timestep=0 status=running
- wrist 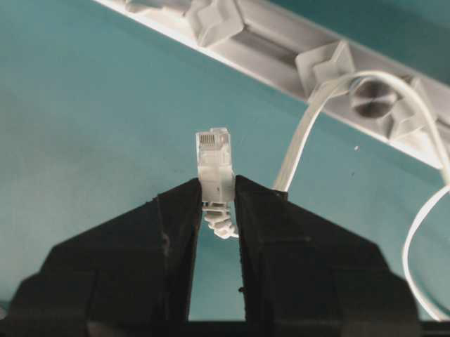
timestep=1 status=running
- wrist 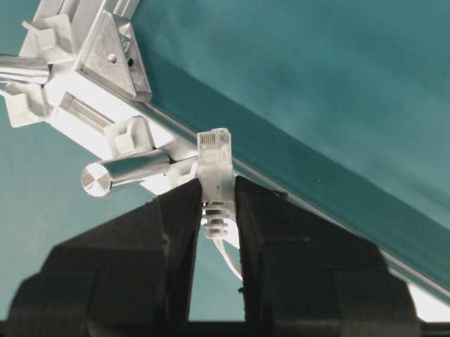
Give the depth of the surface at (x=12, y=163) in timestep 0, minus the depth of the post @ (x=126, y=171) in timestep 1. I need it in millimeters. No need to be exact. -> 113 mm
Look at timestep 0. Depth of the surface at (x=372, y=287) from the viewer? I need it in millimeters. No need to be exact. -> 74 mm
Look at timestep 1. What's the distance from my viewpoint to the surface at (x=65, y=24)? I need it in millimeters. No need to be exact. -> 201 mm
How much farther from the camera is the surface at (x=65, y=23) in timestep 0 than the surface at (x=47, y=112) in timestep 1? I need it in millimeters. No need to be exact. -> 36 mm
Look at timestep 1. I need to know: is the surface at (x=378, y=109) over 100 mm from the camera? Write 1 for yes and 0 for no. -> 1
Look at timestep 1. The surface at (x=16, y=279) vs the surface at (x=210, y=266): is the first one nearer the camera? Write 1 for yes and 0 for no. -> 0
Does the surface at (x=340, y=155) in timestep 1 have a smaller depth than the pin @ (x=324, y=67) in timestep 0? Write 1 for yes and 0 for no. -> 0
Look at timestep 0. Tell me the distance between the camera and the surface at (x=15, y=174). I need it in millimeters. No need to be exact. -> 274 mm
